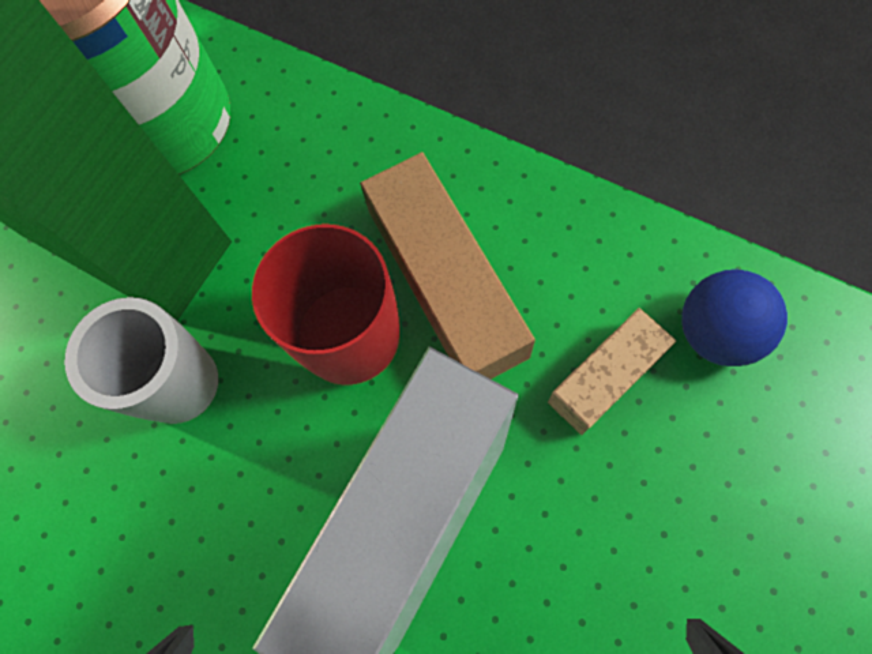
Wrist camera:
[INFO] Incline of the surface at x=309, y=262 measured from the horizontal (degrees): 88
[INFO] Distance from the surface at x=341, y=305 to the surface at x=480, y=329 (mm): 75
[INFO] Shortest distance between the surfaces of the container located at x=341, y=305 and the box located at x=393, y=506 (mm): 35
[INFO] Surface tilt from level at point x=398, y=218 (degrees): 0
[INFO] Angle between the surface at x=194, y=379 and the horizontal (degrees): 87
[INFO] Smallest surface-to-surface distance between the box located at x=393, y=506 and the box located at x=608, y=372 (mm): 30
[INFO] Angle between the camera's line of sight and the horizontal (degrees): 72
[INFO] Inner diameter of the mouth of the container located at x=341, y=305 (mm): 51
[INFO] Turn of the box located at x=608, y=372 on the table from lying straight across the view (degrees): 43
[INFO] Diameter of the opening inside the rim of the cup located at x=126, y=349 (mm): 36
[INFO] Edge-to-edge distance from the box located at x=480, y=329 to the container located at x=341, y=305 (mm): 11
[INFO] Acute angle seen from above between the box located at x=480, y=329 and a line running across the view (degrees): 62
